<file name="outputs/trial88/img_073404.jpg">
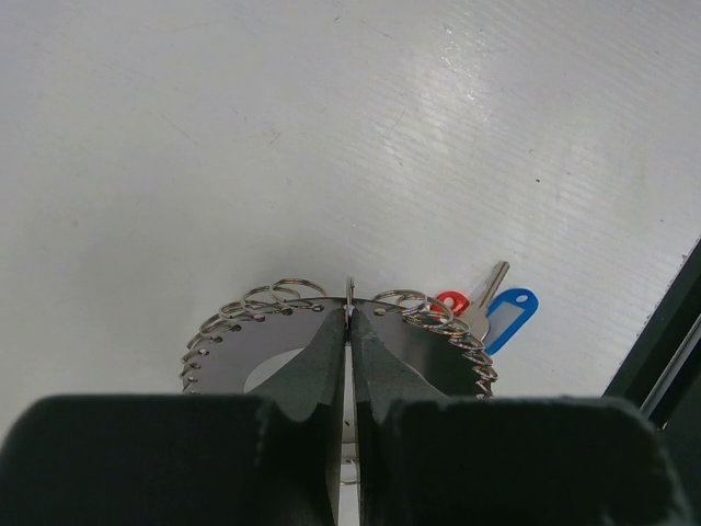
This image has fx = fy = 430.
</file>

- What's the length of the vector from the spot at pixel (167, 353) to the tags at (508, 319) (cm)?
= 18.9
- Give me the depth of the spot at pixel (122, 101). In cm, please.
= 22.2
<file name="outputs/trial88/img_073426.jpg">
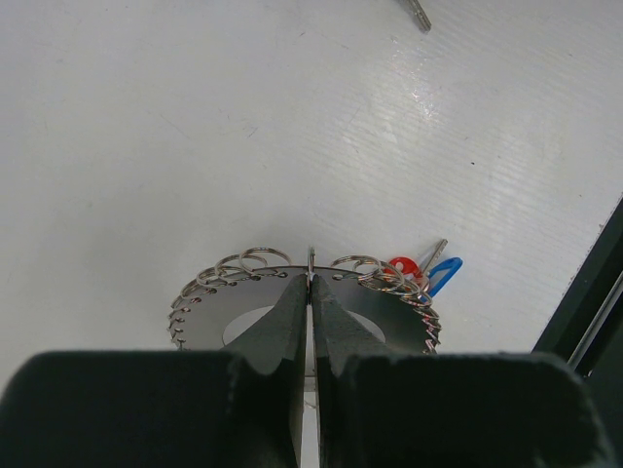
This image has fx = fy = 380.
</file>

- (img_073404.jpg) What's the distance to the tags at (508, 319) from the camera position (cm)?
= 23.3
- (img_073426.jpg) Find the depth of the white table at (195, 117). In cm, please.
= 24.0
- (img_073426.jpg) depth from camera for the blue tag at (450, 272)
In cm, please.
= 24.0
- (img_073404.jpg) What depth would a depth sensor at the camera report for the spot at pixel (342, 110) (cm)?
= 22.1
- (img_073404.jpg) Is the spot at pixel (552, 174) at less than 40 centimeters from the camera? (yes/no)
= Yes.
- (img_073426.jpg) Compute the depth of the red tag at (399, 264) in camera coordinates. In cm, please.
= 24.2
